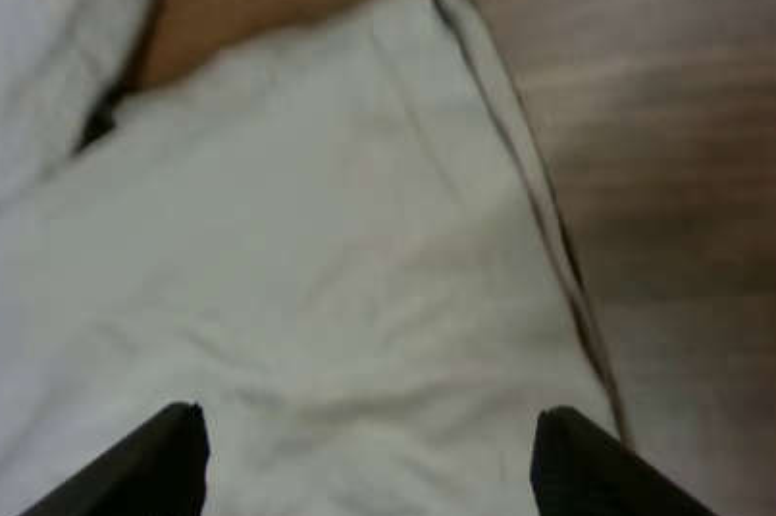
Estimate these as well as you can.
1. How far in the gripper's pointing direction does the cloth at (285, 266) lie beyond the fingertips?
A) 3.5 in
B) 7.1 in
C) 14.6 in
B
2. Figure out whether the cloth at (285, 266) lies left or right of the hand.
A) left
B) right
A
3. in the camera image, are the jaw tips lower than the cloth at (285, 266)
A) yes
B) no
A
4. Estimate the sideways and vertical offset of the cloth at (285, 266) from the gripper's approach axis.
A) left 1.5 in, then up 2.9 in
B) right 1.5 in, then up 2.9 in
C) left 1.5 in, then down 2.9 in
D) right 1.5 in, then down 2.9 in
C
